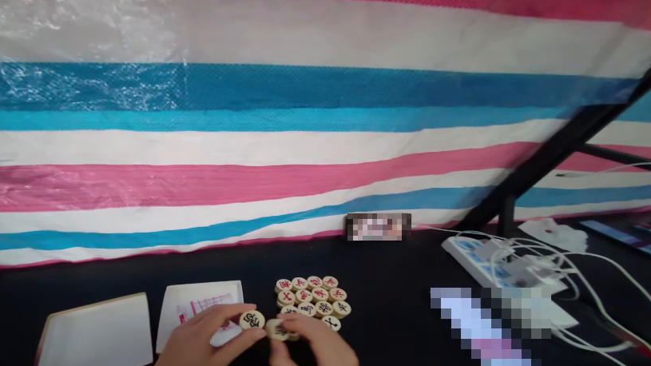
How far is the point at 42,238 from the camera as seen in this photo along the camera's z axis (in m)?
0.257

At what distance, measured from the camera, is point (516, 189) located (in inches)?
25.74

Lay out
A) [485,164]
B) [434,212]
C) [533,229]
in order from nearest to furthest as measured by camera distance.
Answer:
[485,164] → [434,212] → [533,229]

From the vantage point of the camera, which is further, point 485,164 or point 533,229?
point 533,229

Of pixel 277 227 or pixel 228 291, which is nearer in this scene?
pixel 228 291

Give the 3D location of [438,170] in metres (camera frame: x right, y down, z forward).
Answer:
(0.189, -0.024, 0.521)

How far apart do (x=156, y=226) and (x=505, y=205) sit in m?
0.707

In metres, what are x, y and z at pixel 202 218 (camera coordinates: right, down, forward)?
(-0.173, 0.064, 0.323)

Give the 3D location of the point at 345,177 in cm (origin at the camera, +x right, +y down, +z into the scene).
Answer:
(2.6, -0.8, 39.7)

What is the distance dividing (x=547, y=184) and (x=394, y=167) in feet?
1.570

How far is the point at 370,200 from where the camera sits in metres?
0.538

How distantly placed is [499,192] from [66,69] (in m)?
0.774

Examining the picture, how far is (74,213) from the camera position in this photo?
0.242 m

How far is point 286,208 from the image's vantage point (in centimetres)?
39.2

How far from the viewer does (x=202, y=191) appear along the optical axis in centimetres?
30.4

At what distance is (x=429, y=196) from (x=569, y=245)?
0.444m

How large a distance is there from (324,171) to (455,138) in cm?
20.9

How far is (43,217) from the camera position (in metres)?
0.228

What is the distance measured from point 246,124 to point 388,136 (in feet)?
0.594

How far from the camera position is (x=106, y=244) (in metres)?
0.298

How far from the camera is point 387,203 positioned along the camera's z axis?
0.572 meters

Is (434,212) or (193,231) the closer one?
(193,231)

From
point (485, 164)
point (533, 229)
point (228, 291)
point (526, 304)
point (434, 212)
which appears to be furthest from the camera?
point (533, 229)
